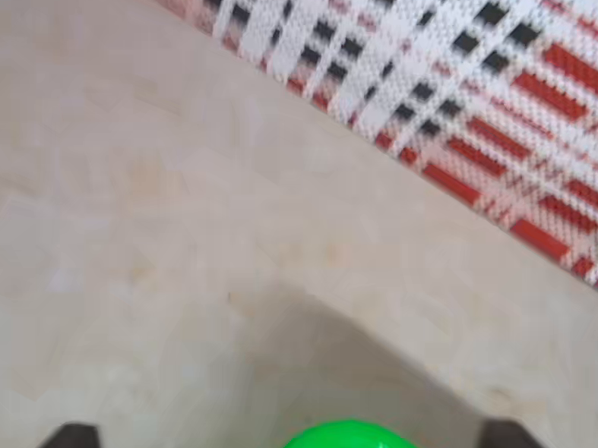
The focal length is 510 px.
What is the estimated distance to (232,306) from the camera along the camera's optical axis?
1.325 ft

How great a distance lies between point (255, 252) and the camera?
43.1 centimetres

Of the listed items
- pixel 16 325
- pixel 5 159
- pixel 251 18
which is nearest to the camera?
pixel 16 325

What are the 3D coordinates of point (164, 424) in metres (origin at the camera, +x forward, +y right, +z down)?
(0.354, -0.090, 0.122)

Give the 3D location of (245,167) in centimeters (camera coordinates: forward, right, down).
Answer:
(46.1, -4.9, -5.1)

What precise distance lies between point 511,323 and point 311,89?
11.42 inches

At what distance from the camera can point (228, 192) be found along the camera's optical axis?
444mm

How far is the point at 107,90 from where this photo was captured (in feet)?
1.439

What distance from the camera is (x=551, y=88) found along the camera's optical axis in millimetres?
440

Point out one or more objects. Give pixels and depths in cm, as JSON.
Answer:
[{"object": "green basket", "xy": [338, 433], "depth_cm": 29.7}]

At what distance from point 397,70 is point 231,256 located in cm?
22.7

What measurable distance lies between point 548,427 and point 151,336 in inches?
13.65

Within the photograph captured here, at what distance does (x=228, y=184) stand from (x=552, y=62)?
0.954 feet

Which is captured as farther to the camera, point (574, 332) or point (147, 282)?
point (574, 332)

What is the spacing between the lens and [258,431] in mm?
375

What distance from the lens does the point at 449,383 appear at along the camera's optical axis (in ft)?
1.477

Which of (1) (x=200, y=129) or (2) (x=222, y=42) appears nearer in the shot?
(1) (x=200, y=129)

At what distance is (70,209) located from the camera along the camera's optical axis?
0.385 m
